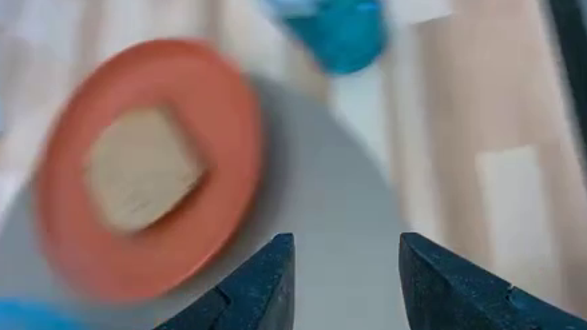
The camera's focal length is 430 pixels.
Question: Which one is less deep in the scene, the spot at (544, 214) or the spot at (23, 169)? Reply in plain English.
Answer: Of the spot at (544, 214) and the spot at (23, 169), the shallower in depth is the spot at (544, 214).

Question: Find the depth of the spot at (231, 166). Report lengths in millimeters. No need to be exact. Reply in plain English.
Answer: From the viewpoint of this photo, the spot at (231, 166) is 306 mm away.

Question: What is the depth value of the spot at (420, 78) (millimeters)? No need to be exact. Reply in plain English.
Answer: The photo places the spot at (420, 78) at a depth of 284 mm.

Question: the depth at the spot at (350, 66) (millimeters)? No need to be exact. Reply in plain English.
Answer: The spot at (350, 66) has a depth from the camera of 296 mm.

